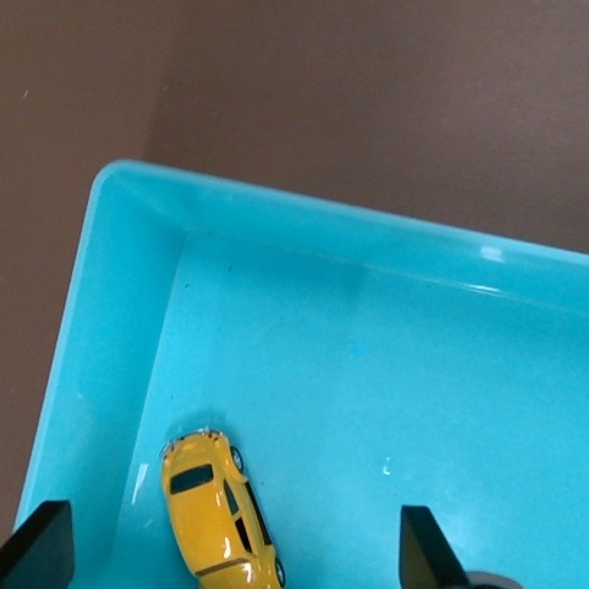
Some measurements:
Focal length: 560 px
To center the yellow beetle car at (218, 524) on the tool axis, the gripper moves 0.8 inches to the left and 2.7 inches down.
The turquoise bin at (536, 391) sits 8.4 inches from the gripper's fingertips.
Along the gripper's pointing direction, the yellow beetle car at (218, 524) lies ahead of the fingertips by 5.0 inches.
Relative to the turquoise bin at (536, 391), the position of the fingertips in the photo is lower.
